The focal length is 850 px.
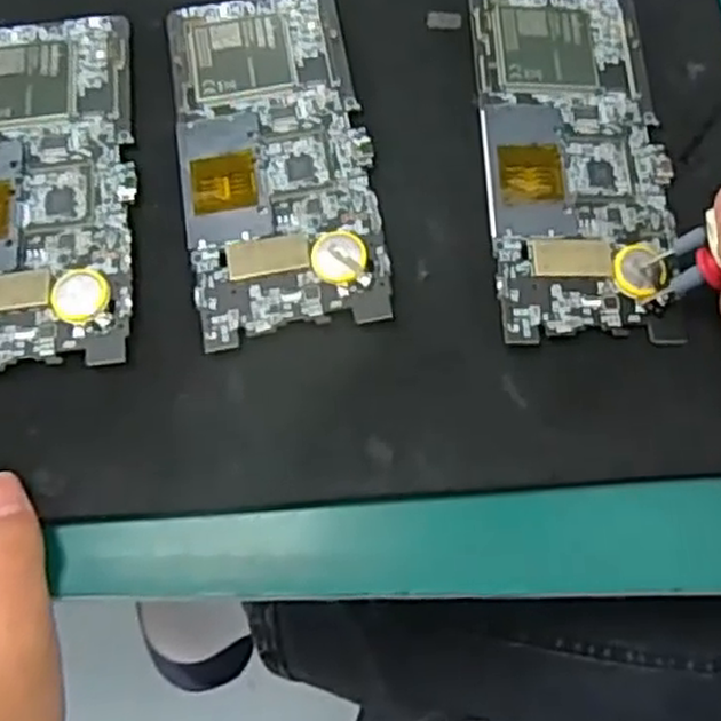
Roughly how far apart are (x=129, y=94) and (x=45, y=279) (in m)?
0.086

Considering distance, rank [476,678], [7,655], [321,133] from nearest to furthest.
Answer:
[7,655] → [321,133] → [476,678]

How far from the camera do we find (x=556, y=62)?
1.075ft

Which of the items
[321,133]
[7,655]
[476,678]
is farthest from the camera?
[476,678]

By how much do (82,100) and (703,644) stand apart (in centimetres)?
35.0

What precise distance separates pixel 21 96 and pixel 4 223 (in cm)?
5.8

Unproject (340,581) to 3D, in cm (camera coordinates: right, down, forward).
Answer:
(-0.6, 7.2, 29.7)

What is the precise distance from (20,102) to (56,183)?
0.043 m

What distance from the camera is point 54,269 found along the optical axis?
1.039 ft

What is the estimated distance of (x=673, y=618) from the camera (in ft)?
1.257

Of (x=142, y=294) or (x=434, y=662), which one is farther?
(x=434, y=662)

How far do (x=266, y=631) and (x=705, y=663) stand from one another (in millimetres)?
240

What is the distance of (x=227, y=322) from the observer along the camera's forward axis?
307 millimetres

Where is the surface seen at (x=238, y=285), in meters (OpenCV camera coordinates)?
(-0.044, -0.029, 0.311)

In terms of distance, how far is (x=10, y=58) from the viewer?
34.8 cm

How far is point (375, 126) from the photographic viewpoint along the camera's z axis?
332mm

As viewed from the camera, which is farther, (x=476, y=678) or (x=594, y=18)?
(x=476, y=678)

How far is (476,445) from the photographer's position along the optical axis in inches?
11.80

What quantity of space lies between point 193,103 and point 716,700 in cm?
33.8

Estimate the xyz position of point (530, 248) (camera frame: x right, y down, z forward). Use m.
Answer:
(0.062, -0.042, 0.304)

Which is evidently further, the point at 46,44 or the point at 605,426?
the point at 46,44

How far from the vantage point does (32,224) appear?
32.3 cm

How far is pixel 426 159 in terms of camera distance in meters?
0.327
